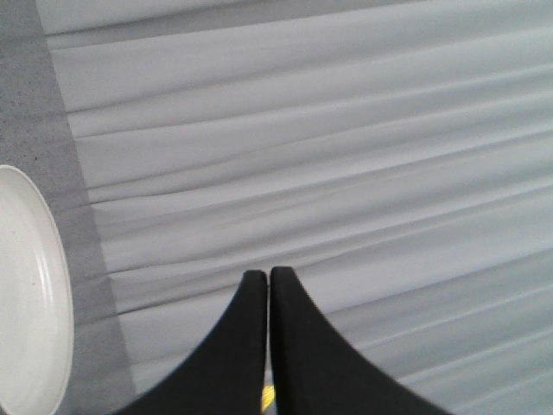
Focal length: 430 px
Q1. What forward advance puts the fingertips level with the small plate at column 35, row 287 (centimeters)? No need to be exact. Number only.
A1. 25

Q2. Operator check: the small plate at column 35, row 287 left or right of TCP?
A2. left

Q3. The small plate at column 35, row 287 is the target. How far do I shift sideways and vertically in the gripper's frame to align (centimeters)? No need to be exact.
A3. left by 21 / down by 16

